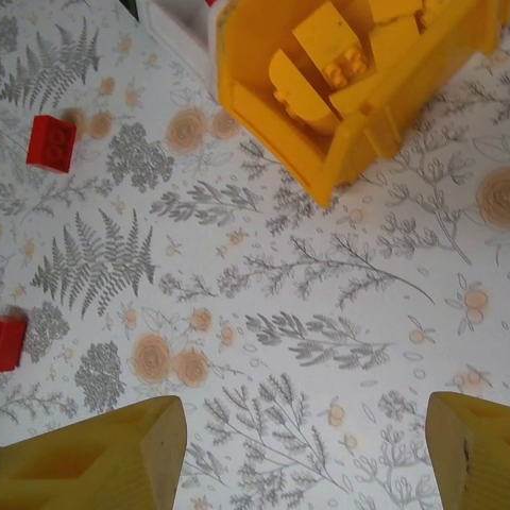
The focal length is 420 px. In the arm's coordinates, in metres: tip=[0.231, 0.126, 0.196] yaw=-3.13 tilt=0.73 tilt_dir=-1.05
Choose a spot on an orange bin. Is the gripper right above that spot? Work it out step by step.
Orange bin: pixel (256, 29)
Going straight down, the gripper lands at: (420, 357)
Offset right in the picture ~ -0.079 m
Offset up in the picture ~ 0.211 m
Picture right, in the arm's axes = (cos(yaw), sin(yaw)) = (cos(-3.13), sin(-3.13)) = (-1.000, -0.012)
Picture up, in the arm's axes = (-sin(yaw), cos(yaw)) = (0.012, -1.000)
Move = offset right * picture right + offset up * picture up = -0.079 * (-1.000, -0.012) + 0.211 * (0.012, -1.000) = (0.082, -0.210) m
Target = tip + move = (0.231, 0.126) + (0.082, -0.210) = (0.313, -0.084) m
Length of the move = sqrt(0.082**2 + (-0.210)**2) = 0.225 m
Lined up (within 0.02 m)? 0.225 >= 0.02, so no
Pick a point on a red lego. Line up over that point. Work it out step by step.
Red lego: pixel (53, 137)
Going straight down, the gripper lands at: (420, 357)
Offset right in the picture ~ -0.320 m
Offset up in the picture ~ 0.204 m
Picture right, in the arm's axes = (cos(yaw), sin(yaw)) = (cos(-3.13), sin(-3.13)) = (-1.000, -0.012)
Picture up, in the arm's axes = (-sin(yaw), cos(yaw)) = (0.012, -1.000)
Move = offset right * picture right + offset up * picture up = -0.320 * (-1.000, -0.012) + 0.204 * (0.012, -1.000) = (0.322, -0.200) m
Target = tip + move = (0.231, 0.126) + (0.322, -0.200) = (0.553, -0.074) m
Length of the move = sqrt(0.322**2 + (-0.200)**2) = 0.379 m
Already lined up (within 0.02 m)? 0.379 >= 0.02, so no
